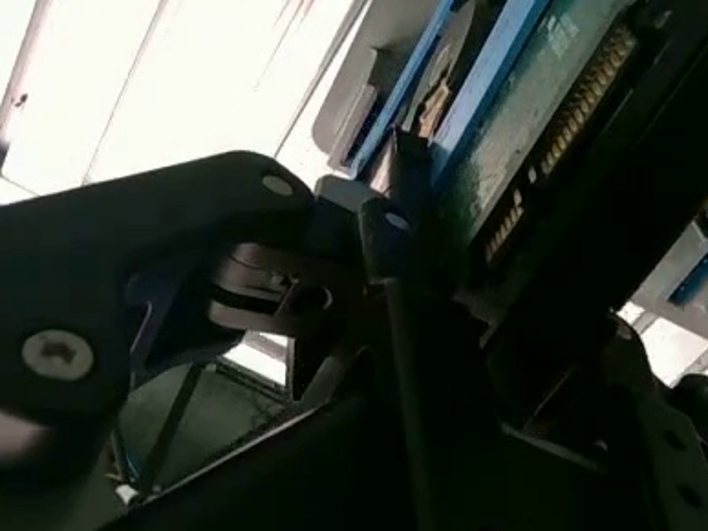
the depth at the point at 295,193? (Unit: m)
0.111 m
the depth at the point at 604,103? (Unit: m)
0.098 m
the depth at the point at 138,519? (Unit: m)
0.064 m
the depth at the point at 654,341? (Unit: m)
0.328 m
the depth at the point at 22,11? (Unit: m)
0.284 m
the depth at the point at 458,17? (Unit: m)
0.179 m
